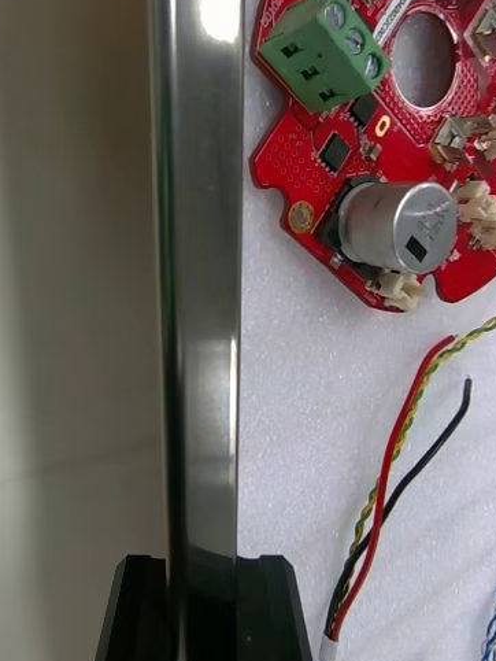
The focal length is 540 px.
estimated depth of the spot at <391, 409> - 20 cm.
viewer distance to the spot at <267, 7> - 12 cm.
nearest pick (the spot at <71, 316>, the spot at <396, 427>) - The spot at <71, 316>.
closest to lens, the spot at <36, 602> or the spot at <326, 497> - The spot at <36, 602>.
